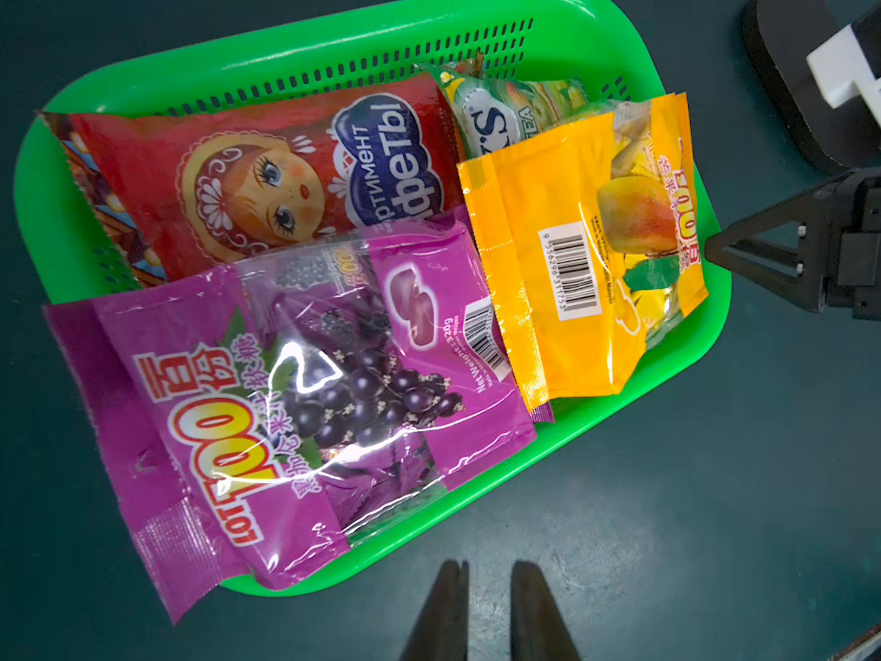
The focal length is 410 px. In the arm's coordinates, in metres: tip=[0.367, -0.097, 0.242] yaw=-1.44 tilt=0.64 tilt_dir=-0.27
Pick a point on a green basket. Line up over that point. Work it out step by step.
Green basket: at (355, 38)
Where the gripper would land: (430, 496)
Gap right in the image ≈ -0.042 m
Gap up in the image ≈ 0.238 m
Image right, in the arm's axes = (cos(yaw), sin(yaw)) = (cos(-1.44), sin(-1.44)) = (0.130, -0.991)
Image up, in the arm's axes = (-sin(yaw), cos(yaw)) = (0.991, 0.130)
Move = gap right × image right + gap up × image up = -0.042 × (0.130, -0.991) + 0.238 × (0.991, 0.130) = (0.230, 0.073) m
Target = tip + move = (0.367, -0.097) + (0.230, 0.073) = (0.597, -0.024) m
Distance to move = √(0.230² + 0.073²) = 0.241 m
Already lined up (within 0.02 m)? 0.241 ≥ 0.02, so no
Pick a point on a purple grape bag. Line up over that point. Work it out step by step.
Purple grape bag: at (318, 406)
Where the gripper would land: (430, 496)
Gap right in the image ≈ -0.049 m
Gap up in the image ≈ 0.041 m
Image right, in the arm's axes = (cos(yaw), sin(yaw)) = (cos(-1.44), sin(-1.44)) = (0.130, -0.991)
Image up, in the arm's axes = (-sin(yaw), cos(yaw)) = (0.991, 0.130)
Move = gap right × image right + gap up × image up = -0.049 × (0.130, -0.991) + 0.041 × (0.991, 0.130) = (0.034, 0.054) m
Target = tip + move = (0.367, -0.097) + (0.034, 0.054) = (0.401, -0.043) m
Distance to move = √(0.034² + 0.054²) = 0.064 m
Already lined up (within 0.02 m)? 0.064 ≥ 0.02, so no
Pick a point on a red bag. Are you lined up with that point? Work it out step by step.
Red bag: at (240, 177)
Where the gripper would land: (430, 496)
Gap right in the image ≈ -0.094 m
Gap up in the image ≈ 0.146 m
Image right, in the arm's axes = (cos(yaw), sin(yaw)) = (cos(-1.44), sin(-1.44)) = (0.130, -0.991)
Image up, in the arm's axes = (-sin(yaw), cos(yaw)) = (0.991, 0.130)
Move = gap right × image right + gap up × image up = -0.094 × (0.130, -0.991) + 0.146 × (0.991, 0.130) = (0.132, 0.112) m
Target = tip + move = (0.367, -0.097) + (0.132, 0.112) = (0.499, 0.015) m
Distance to move = √(0.132² + 0.112²) = 0.173 m
Lined up (within 0.02 m)? 0.173 ≥ 0.02, so no
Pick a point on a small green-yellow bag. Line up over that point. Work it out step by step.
Small green-yellow bag: at (507, 113)
Where the gripper would land: (430, 496)
Gap right in the image ≈ 0.048 m
Gap up in the image ≈ 0.211 m
Image right, in the arm's axes = (cos(yaw), sin(yaw)) = (cos(-1.44), sin(-1.44)) = (0.130, -0.991)
Image up, in the arm's axes = (-sin(yaw), cos(yaw)) = (0.991, 0.130)
Move = gap right × image right + gap up × image up = 0.048 × (0.130, -0.991) + 0.211 × (0.991, 0.130) = (0.215, -0.020) m
Target = tip + move = (0.367, -0.097) + (0.215, -0.020) = (0.582, -0.117) m
Distance to move = √(0.215² + (-0.020)²) = 0.216 m
Already lined up (within 0.02 m)? 0.216 ≥ 0.02, so no
